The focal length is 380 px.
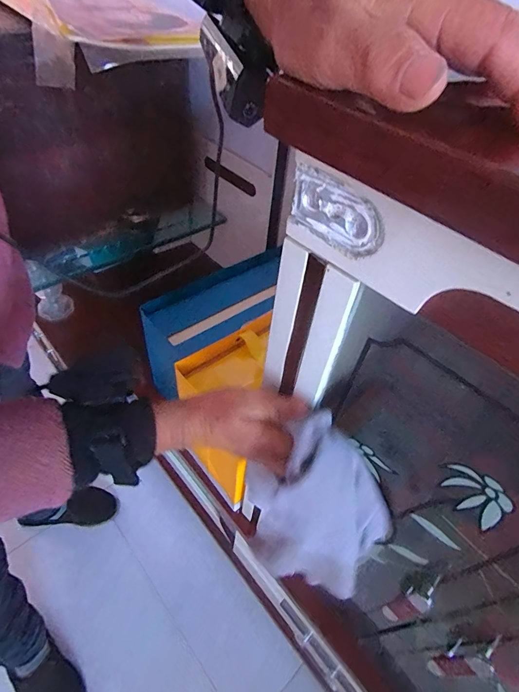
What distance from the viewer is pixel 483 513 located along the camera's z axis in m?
0.238

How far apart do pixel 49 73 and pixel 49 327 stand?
2.004 ft

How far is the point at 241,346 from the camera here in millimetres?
569

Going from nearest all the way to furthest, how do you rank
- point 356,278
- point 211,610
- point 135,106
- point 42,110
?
point 356,278 → point 42,110 → point 135,106 → point 211,610

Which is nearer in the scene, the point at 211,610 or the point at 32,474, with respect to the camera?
the point at 32,474

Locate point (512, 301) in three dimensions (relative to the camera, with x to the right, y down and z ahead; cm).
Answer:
(10.5, -1.8, 15.7)

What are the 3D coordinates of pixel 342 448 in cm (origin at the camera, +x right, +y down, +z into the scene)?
(6.4, 7.9, 29.0)

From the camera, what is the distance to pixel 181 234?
98.5cm

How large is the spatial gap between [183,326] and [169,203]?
1.552 feet

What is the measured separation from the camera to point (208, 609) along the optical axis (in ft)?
2.951

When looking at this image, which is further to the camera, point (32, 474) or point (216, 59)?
point (32, 474)

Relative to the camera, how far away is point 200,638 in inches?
33.26

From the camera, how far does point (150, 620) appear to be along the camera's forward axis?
0.844 meters

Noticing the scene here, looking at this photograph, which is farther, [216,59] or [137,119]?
[137,119]

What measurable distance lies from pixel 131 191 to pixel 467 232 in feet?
2.997

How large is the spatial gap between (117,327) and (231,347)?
0.596m

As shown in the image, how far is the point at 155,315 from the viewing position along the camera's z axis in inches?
24.47

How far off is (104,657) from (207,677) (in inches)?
8.49

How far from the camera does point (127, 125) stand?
77.0 cm

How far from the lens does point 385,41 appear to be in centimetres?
13.3

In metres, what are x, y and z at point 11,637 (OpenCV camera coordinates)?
(-0.461, 0.541, 0.699)

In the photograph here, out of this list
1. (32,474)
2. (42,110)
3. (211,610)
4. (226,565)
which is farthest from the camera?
(226,565)

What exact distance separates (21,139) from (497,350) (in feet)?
2.646
